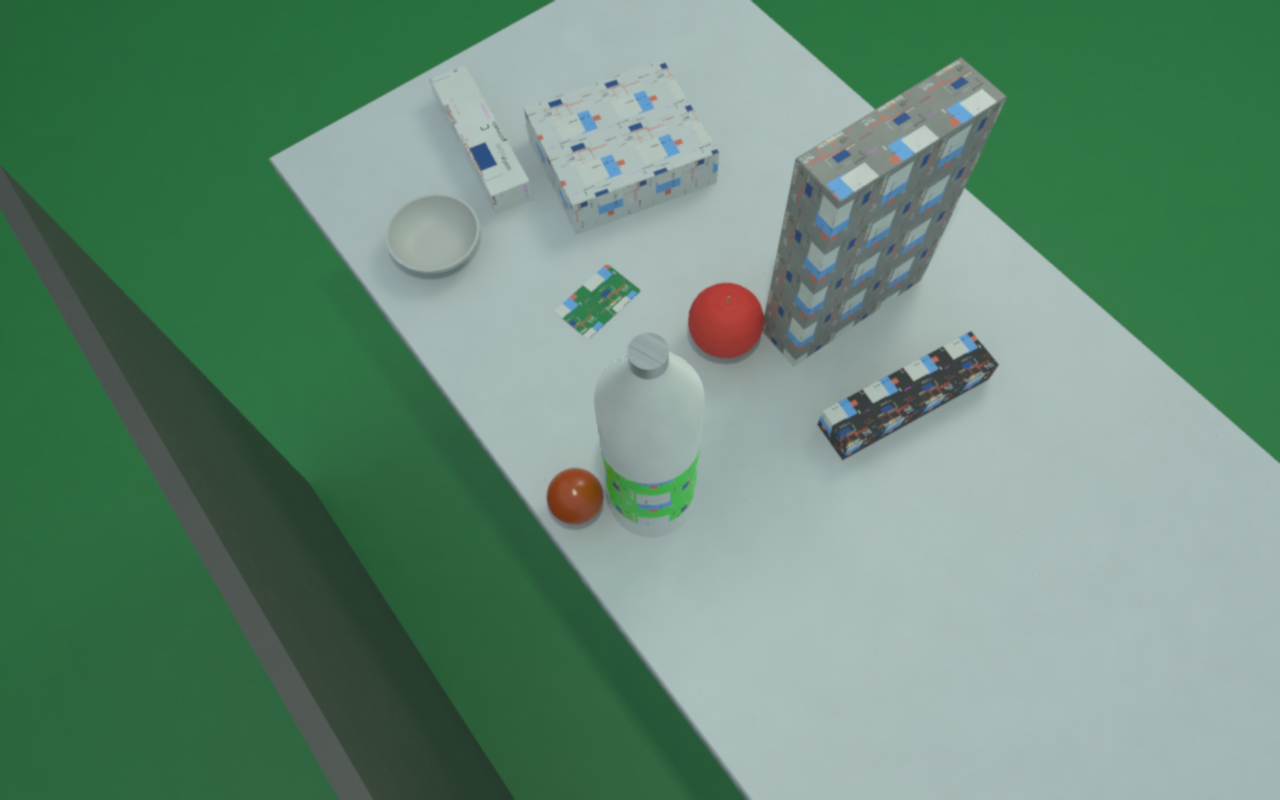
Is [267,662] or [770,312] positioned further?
[770,312]

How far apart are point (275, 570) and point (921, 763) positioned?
0.63m

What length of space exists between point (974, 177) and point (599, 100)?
126.4 cm

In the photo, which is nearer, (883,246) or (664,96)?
(883,246)

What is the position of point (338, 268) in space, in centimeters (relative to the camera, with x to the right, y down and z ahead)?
(-64.5, -28.1, 201.5)

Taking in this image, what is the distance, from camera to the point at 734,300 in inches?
38.07

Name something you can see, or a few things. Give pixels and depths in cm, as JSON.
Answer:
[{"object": "bottle", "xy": [650, 436], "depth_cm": 72.0}, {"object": "ball", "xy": [575, 496], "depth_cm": 90.0}]

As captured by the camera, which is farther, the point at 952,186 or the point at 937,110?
the point at 952,186

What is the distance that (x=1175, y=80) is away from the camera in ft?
7.20

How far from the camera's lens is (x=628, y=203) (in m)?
1.08

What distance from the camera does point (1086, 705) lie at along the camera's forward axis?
0.86m

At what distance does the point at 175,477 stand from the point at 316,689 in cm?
22.2

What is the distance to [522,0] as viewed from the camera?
2.34 metres

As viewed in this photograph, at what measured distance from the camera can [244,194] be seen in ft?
6.90

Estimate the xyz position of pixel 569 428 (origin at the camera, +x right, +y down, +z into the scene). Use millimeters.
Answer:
(-74, 30, 990)

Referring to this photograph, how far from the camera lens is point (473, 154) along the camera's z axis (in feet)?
3.62

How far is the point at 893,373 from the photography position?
97.0cm

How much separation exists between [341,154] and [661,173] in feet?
1.32
